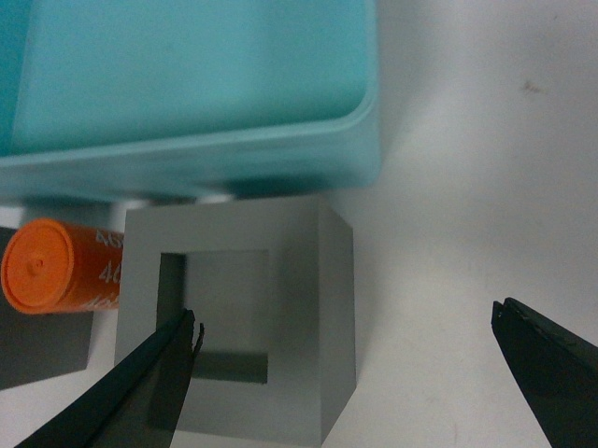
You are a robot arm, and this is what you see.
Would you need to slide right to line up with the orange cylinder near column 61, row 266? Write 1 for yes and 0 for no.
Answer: 0
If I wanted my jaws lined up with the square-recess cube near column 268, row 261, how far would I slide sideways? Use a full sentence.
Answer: The lateral move that lines the hand up with the square-recess cube near column 268, row 261 is 0.8 inches left.
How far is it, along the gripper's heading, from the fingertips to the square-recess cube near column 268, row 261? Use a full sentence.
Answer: Measured along the approach axis, the fingertips are short of the square-recess cube near column 268, row 261 by 1.7 inches.
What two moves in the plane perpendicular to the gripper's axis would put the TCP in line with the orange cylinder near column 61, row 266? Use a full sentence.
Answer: The alignment correction needed for the orange cylinder near column 61, row 266 in the gripper frame is 4.8 inches left and 1.3 inches down.
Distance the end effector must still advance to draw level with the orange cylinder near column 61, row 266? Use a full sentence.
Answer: Ignoring sideways offset, the orange cylinder near column 61, row 266 is ahead of the fingertips along the gripper's axis by 2.6 inches.
